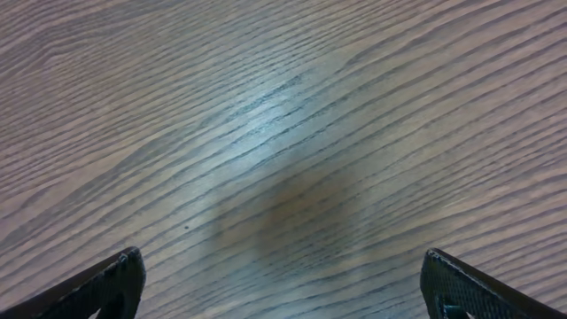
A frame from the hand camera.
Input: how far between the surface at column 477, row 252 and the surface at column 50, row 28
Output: 323mm
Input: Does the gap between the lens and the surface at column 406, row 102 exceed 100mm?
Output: yes
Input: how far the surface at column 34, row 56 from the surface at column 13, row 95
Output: 31mm
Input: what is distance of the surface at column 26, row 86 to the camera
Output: 196mm
